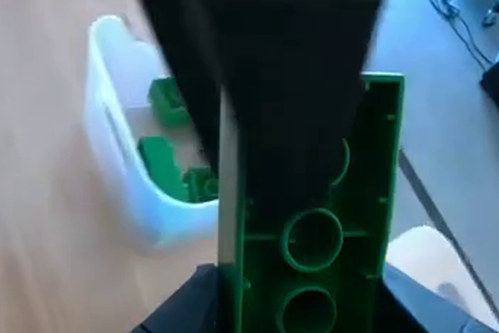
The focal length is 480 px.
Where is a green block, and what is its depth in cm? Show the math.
Pixel: (170, 112)
Edge pixels: (157, 79), (175, 125)
Span in pixels = sqrt((175 - 157)**2 + (125 - 79)**2) = 49 px
Physical span ~ 3.7 cm
Depth = focal length * physical span / span in pixels = 480 * 3.7 / 49 = 36.2 cm
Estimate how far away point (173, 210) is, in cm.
25.4
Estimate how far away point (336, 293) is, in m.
0.099
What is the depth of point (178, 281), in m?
0.315
